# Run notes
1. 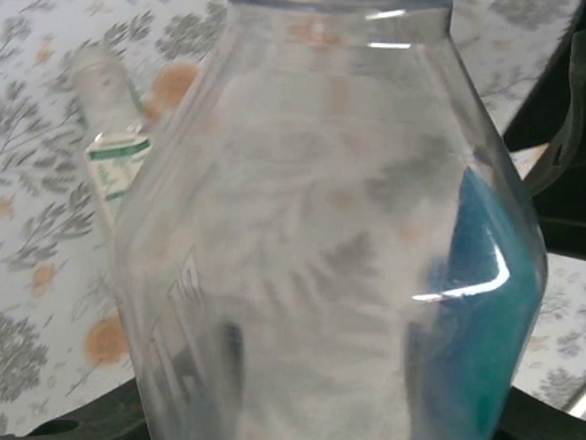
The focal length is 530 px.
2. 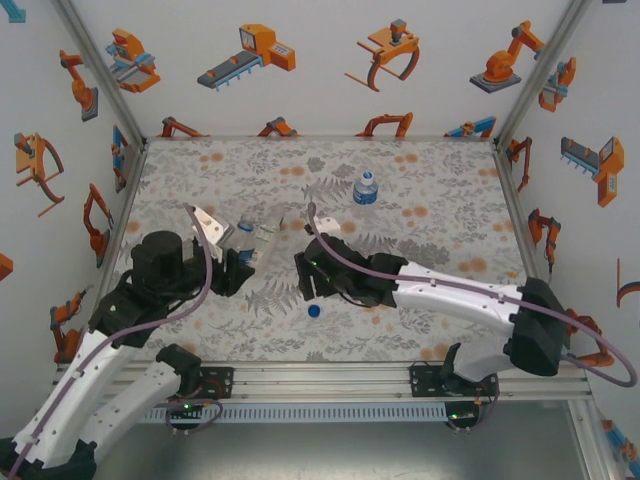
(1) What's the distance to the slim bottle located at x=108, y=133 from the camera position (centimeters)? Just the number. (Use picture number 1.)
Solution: 35.8
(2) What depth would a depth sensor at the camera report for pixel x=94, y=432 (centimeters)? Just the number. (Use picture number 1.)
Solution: 7.1
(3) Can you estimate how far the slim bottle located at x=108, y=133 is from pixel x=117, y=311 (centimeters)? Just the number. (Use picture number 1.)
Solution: 12.2
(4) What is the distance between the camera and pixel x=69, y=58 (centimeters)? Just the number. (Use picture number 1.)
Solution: 44.3
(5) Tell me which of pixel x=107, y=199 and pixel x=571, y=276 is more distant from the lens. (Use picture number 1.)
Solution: pixel x=571, y=276
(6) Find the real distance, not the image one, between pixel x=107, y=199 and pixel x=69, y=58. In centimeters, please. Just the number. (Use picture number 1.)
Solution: 17.1
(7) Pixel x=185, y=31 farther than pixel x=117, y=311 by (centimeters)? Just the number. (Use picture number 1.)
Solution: 8.4
